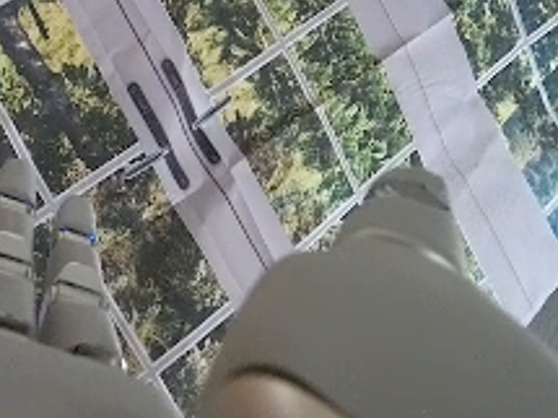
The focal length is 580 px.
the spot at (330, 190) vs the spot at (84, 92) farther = The spot at (330, 190).
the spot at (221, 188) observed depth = 0.68m.
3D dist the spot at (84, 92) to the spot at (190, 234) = 0.19m.
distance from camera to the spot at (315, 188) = 0.75m.
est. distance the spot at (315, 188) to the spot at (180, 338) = 0.24m.
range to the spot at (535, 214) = 0.98m.
